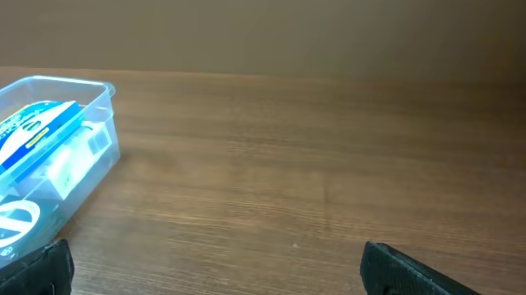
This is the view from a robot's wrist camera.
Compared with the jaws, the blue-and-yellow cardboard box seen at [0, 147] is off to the left.
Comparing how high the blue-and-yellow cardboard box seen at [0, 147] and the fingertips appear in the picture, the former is higher.
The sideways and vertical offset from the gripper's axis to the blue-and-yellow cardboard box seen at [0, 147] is 8.6 in left and 2.1 in down.
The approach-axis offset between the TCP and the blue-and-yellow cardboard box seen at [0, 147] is 7.5 in.
